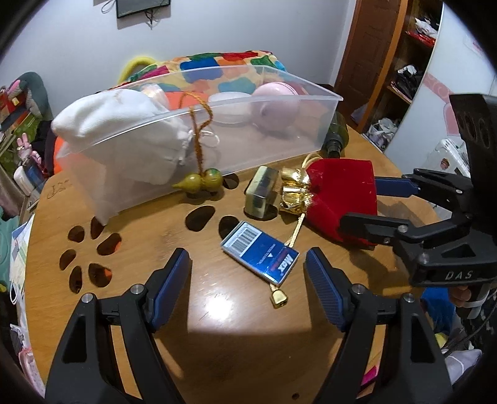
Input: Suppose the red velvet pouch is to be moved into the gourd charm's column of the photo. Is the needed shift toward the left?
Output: Yes.
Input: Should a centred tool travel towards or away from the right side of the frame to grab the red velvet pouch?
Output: Towards.
